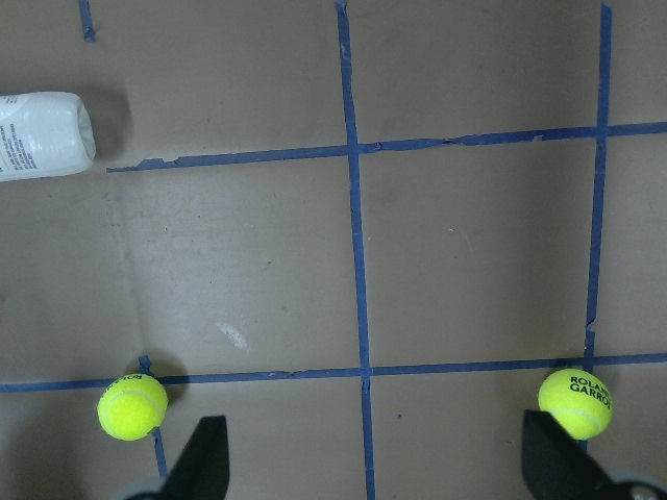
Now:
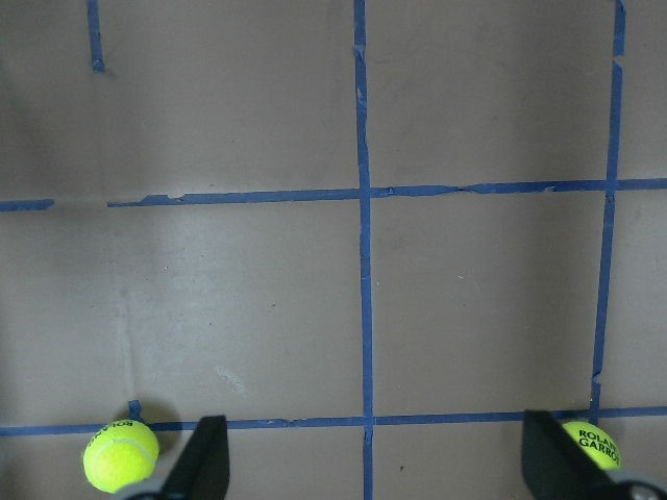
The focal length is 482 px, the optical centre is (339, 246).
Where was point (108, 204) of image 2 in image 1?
[108, 170]
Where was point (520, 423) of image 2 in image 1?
[514, 373]
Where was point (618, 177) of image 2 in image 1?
[609, 123]
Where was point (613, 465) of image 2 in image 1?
[604, 410]
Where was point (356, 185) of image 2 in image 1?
[344, 142]
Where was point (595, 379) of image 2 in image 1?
[589, 328]
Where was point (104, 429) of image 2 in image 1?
[116, 382]
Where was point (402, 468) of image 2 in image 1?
[400, 416]
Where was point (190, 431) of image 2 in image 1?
[197, 384]
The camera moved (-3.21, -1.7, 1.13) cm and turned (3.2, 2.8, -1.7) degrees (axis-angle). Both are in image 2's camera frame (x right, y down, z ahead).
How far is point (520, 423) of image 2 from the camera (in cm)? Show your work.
Match in image 1: (514, 373)
Lens distortion: small
With the camera's turn undone = (514, 373) rotated by (-3.2, -2.8, 1.7) degrees = (486, 405)
Shift in x = 486 − 520 = -34 px
Pixels from centre = 486 − 339 = 147 px
Depth = (focal length × move right − pixels from centre × move ahead) / shift = (482 × (-3.21) − 147 × 1.13) / (-34) = (-1547.22 − 166.11) / (-34) = -1713.33 / (-34) = 50.4 cm
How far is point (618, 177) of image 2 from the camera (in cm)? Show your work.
Match in image 1: (609, 123)
Lens distortion: small
With the camera's turn undone = (609, 123) rotated by (-3.2, -2.8, 1.7) degrees = (579, 161)
Shift in x = 579 − 618 = -39 px
Pixels from centre = 579 − 339 = 240 px
Depth = (focal length × move right − pixels from centre × move ahead) / shift = (482 × (-3.21) − 240 × 1.13) / (-39) = (-1547.22 − 271.2) / (-39) = -1818.42 / (-39) = 46.6 cm
